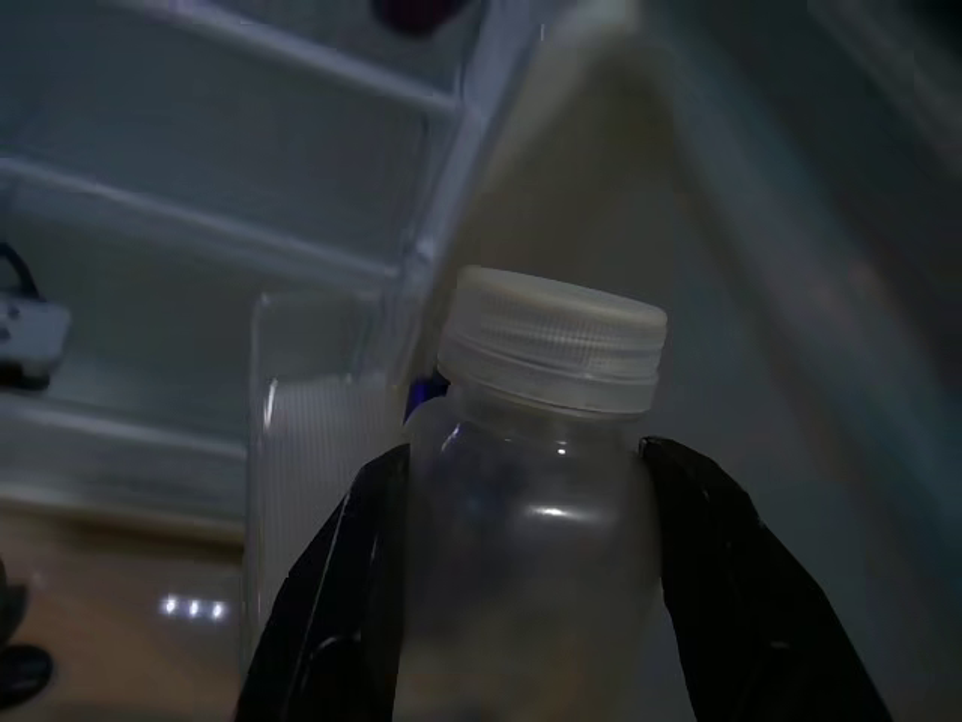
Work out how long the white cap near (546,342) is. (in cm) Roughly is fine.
~3 centimeters
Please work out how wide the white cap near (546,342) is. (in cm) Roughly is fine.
~2 centimeters
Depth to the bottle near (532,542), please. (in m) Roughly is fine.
~0.09 meters
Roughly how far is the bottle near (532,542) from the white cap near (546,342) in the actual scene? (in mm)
~31 millimeters
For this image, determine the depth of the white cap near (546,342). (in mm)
~88 millimeters
